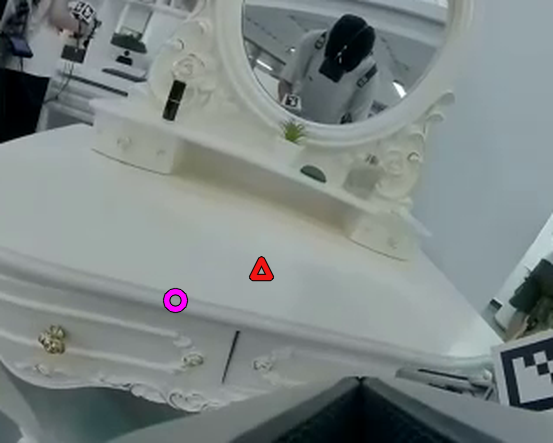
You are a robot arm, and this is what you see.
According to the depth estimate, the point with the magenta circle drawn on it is 10.5 inches from the camera.
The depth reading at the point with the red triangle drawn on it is 14.3 inches.
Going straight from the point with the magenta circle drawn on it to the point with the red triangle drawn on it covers 5.0 inches.
